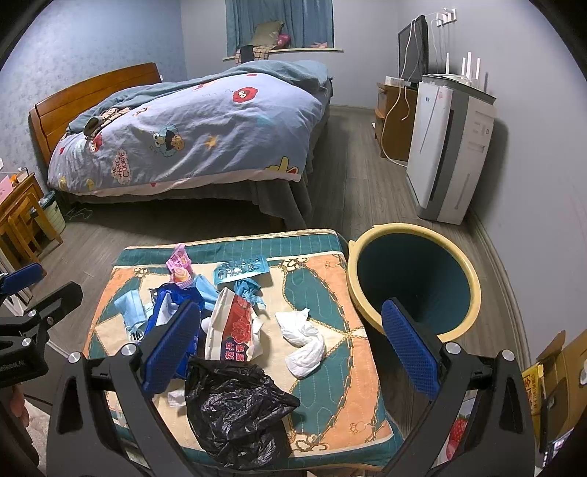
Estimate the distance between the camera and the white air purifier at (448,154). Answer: 641 mm
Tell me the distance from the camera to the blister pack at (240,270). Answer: 376 mm
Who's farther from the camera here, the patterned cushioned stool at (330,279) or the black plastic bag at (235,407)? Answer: the patterned cushioned stool
